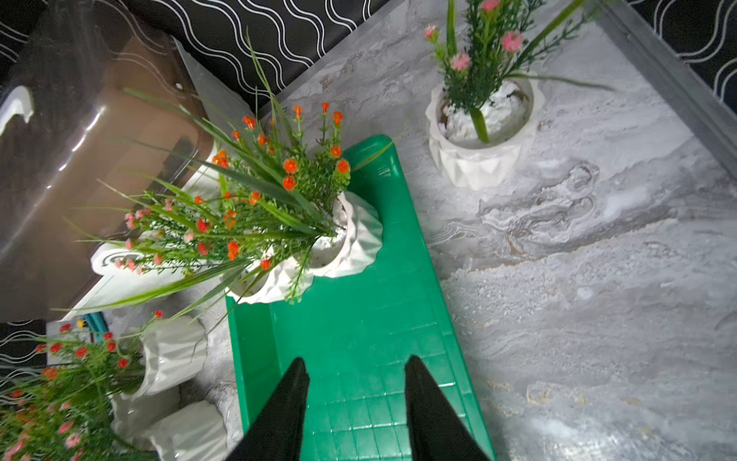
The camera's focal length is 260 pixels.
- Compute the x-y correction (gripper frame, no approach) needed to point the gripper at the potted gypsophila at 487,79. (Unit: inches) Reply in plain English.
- Just 3.3 inches right and 3.7 inches up.
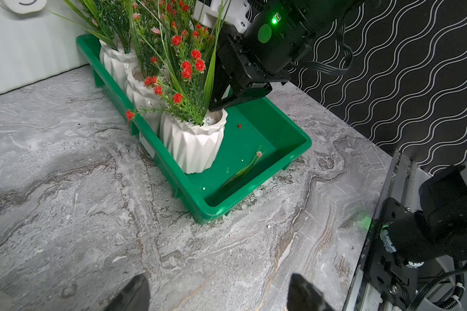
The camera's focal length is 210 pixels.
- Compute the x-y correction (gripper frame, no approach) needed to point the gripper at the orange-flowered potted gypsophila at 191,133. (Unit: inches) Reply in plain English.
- Just 1.4 inches left and 0.2 inches up.
